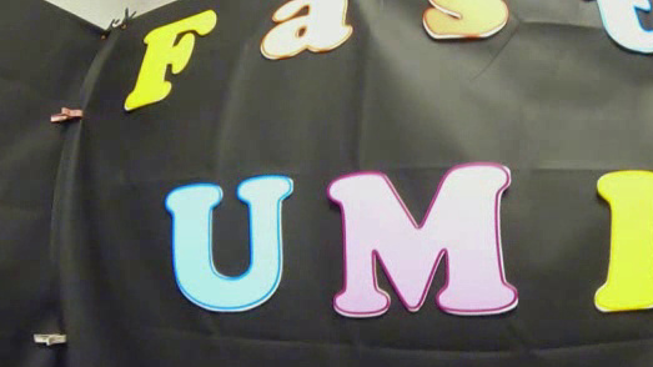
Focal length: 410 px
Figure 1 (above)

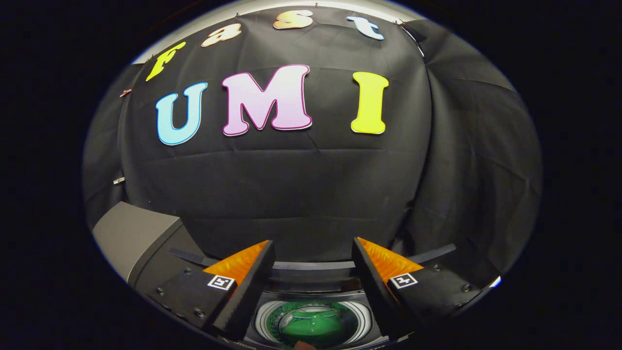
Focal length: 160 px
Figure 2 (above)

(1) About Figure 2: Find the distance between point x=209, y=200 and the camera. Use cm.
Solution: 60.3
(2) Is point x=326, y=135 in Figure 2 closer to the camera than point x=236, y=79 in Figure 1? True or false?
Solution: true
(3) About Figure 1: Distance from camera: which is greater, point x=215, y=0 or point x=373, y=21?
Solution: point x=215, y=0
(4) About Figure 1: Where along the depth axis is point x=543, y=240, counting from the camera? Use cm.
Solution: 63.4
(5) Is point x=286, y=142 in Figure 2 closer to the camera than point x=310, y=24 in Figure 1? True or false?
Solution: true
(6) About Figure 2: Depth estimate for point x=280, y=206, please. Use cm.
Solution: 63.5
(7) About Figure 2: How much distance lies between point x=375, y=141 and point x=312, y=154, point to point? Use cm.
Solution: 26.0
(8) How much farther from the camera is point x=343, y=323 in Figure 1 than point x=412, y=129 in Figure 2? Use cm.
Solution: 16.4
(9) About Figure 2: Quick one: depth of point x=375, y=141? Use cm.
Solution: 57.8
